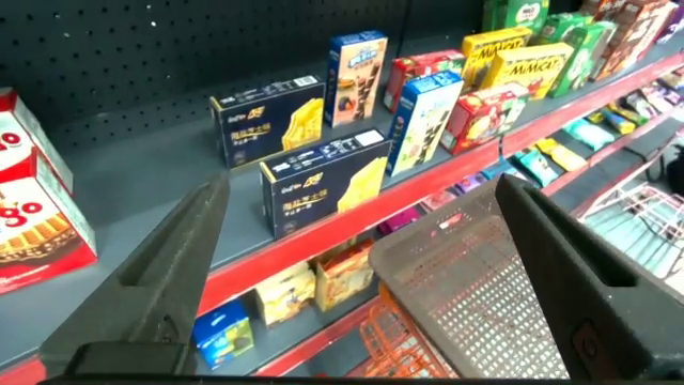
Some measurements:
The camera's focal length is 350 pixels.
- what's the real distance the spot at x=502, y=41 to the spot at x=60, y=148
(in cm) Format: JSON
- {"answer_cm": 83.7}
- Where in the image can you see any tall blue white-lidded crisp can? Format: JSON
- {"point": null}
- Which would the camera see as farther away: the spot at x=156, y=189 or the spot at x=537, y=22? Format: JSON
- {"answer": "spot at x=537, y=22"}
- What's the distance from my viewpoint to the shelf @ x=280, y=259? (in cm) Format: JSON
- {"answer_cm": 46.3}
